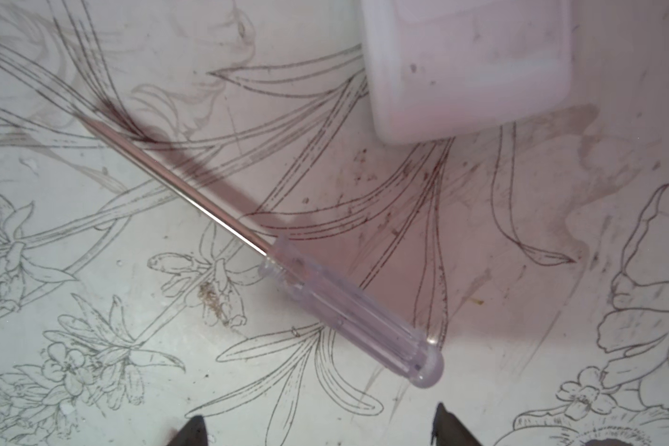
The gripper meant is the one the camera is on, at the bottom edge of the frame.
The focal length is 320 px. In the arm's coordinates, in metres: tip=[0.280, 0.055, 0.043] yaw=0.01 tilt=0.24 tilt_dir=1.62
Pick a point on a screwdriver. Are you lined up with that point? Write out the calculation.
Screwdriver: pixel (336, 301)
Spot straight below the gripper: (317, 365)
Error right in the image ≈ 0.007 m
Error up in the image ≈ 0.026 m
Image right, in the arm's axes = (cos(yaw), sin(yaw)) = (cos(0.01), sin(0.01)) = (1.000, 0.010)
Image up, in the arm's axes = (-sin(yaw), cos(yaw)) = (-0.010, 1.000)
Move = error right × image right + error up × image up = 0.007 × (1.000, 0.010) + 0.026 × (-0.010, 1.000) = (0.007, 0.026) m
Goal = tip + move = (0.280, 0.055) + (0.007, 0.026) = (0.287, 0.081) m
Length of the move = √(0.007² + 0.026²) = 0.027 m
Lined up (within 0.02 m)? 0.027 ≥ 0.02, so no
